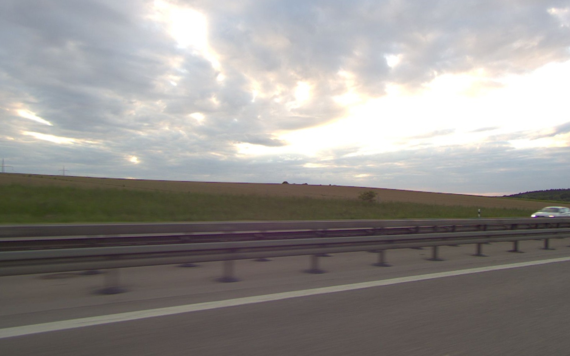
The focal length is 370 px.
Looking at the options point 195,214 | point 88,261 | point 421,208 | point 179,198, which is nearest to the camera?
point 88,261

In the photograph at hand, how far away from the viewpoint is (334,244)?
787 cm

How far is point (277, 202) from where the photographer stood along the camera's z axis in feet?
113

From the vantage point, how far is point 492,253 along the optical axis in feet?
36.8

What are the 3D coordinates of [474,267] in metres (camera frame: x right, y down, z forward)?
(4.36, 1.97, 8.47)

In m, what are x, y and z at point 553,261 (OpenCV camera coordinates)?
(6.95, 2.07, 9.53)

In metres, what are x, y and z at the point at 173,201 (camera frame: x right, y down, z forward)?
(-8.61, 1.74, 28.79)

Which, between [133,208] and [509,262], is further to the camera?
[133,208]

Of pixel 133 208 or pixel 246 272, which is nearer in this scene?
pixel 246 272

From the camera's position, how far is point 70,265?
529 centimetres

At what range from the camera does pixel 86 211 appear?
2267 centimetres

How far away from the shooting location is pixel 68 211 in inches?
876

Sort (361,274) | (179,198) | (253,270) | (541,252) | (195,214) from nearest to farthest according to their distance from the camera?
(361,274) → (253,270) → (541,252) → (195,214) → (179,198)

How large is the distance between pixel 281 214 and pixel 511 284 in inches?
914

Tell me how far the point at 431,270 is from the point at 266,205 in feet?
81.7

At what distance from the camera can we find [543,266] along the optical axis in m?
8.74

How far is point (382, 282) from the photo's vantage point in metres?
6.54

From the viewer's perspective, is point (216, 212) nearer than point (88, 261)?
No

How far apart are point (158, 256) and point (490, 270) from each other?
685 centimetres

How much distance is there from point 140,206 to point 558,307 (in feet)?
79.4

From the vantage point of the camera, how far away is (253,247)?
6.86 m

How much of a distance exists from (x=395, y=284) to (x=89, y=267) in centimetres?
499

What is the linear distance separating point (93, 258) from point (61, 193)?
23412 mm
